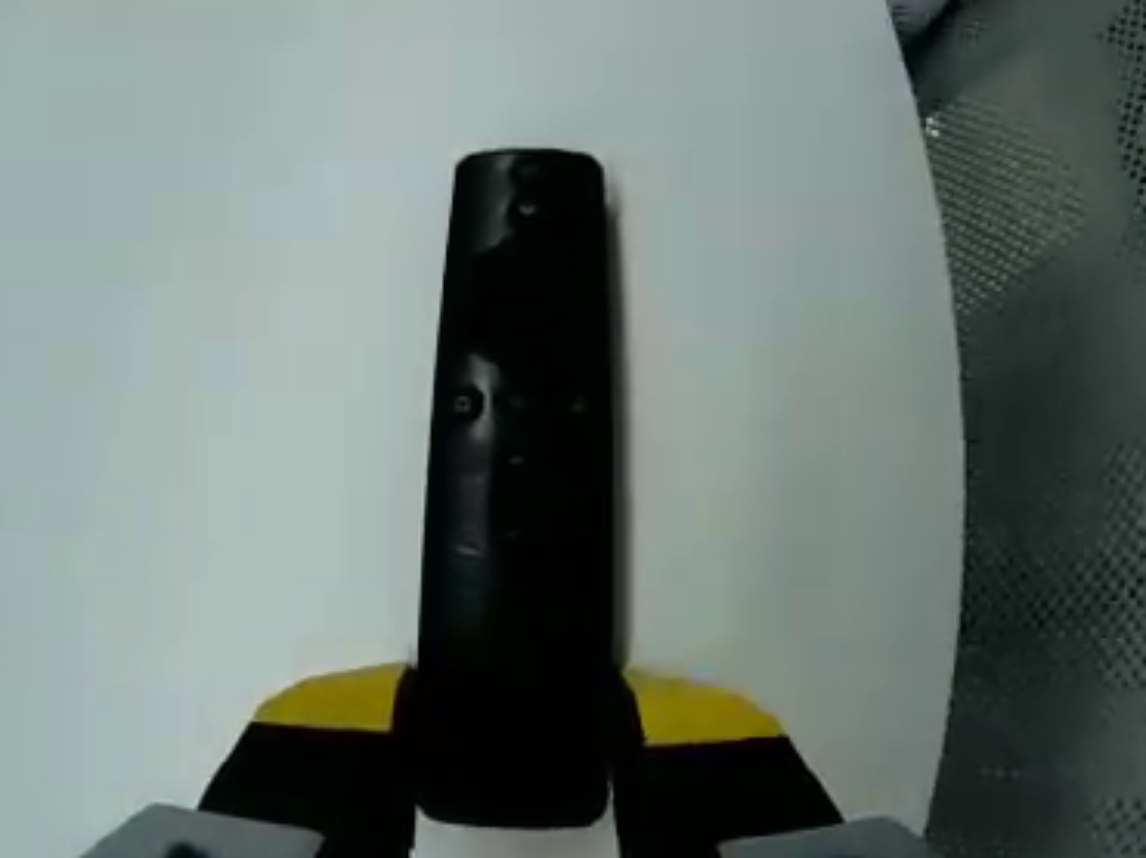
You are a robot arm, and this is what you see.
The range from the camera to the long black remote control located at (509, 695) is 0.10 meters.
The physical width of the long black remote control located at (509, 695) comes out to 0.04 meters.
